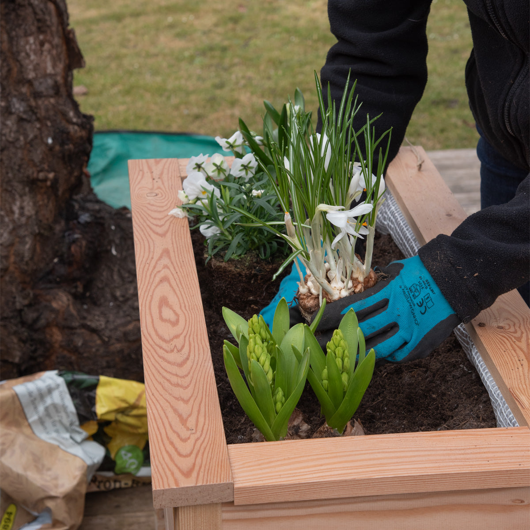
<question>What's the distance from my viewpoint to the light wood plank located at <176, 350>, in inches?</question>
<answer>Roughly 42 inches</answer>
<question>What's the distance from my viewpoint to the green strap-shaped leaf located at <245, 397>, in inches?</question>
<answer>Roughly 39 inches</answer>
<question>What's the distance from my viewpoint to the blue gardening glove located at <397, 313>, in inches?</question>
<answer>Roughly 44 inches</answer>
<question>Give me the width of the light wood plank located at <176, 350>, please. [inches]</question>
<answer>Roughly 3 inches</answer>
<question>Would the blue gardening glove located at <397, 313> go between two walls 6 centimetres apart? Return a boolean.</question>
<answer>False</answer>
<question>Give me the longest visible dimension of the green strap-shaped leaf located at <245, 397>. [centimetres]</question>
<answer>Roughly 11 centimetres</answer>
